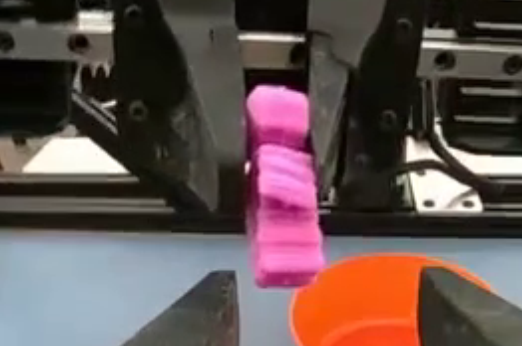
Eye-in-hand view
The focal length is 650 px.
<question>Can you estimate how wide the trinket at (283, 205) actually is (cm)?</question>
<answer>1.2 cm</answer>
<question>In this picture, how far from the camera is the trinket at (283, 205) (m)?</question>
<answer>0.109 m</answer>
